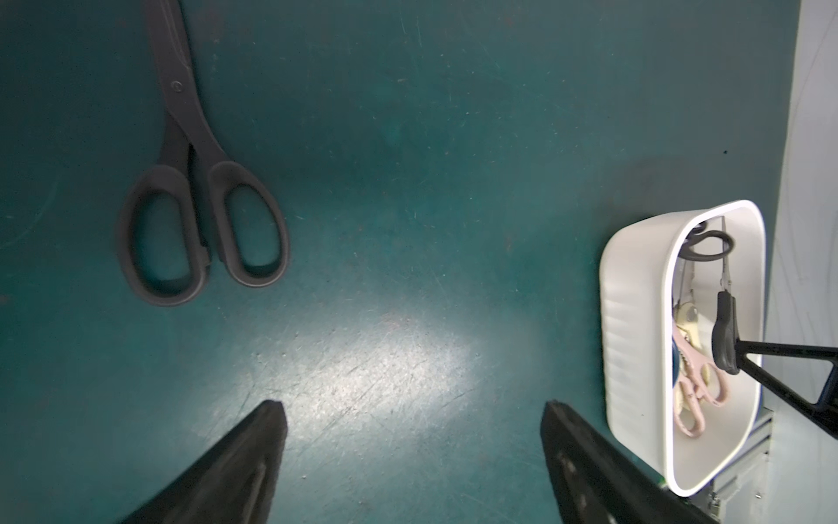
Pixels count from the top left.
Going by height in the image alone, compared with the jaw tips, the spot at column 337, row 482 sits lower.
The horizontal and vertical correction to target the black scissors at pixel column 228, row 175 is 3.8 inches to the left and 2.1 inches up.
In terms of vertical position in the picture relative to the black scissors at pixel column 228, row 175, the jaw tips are further down.
